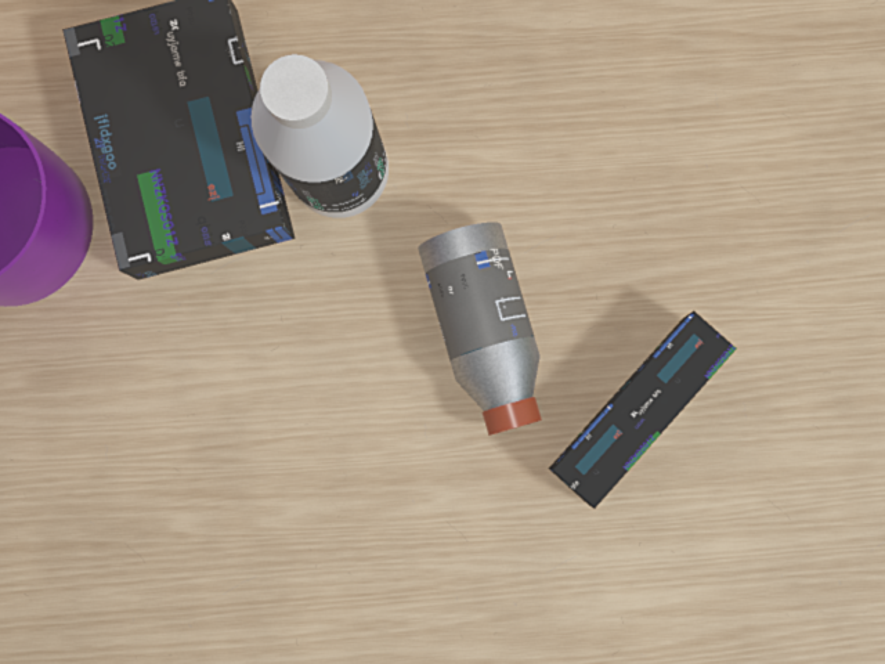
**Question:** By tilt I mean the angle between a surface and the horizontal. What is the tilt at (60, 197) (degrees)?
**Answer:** 89°.

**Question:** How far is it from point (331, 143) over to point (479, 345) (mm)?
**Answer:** 130 mm.

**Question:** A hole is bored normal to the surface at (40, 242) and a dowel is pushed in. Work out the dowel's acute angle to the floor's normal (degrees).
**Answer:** 90°.

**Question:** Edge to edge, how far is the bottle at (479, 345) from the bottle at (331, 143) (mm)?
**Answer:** 41 mm.

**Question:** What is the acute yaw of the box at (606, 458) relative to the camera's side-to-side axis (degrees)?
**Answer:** 48°.

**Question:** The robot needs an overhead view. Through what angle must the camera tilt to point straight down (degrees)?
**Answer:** 7°.

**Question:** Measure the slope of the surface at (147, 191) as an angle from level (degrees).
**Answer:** 0°.

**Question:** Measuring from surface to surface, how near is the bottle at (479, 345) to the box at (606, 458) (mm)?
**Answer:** 21 mm.

